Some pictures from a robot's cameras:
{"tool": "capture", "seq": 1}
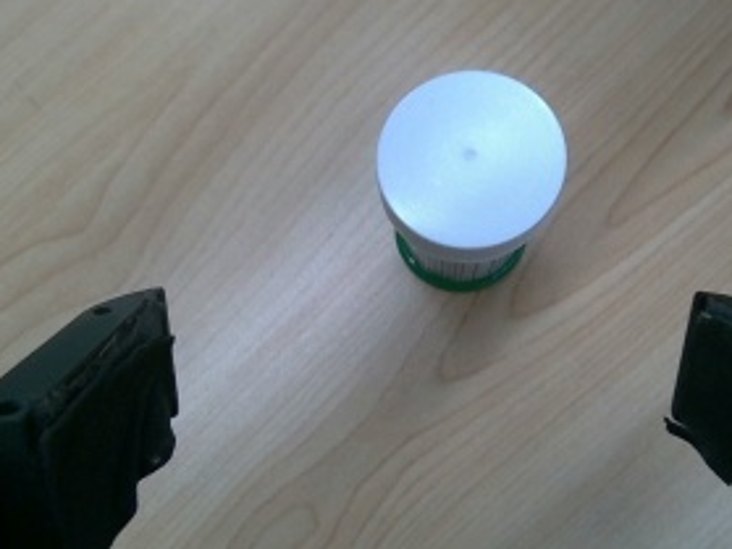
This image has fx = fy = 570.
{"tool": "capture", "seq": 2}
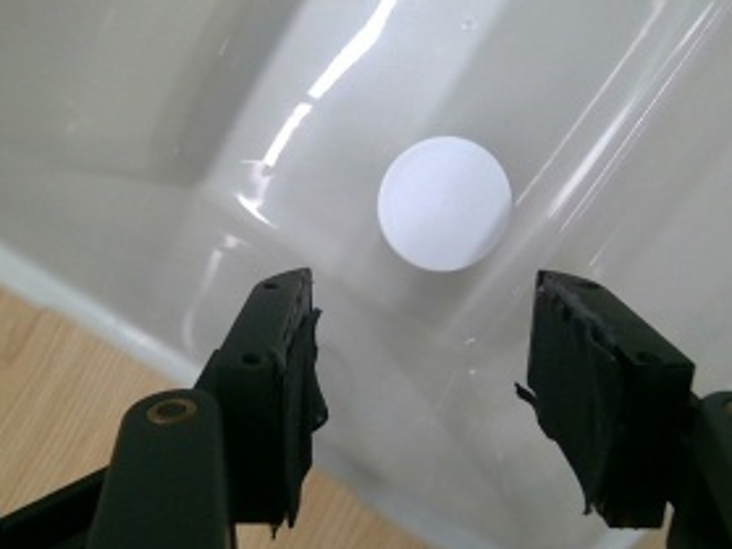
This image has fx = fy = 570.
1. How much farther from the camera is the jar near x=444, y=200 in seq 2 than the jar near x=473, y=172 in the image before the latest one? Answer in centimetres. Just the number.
6.2
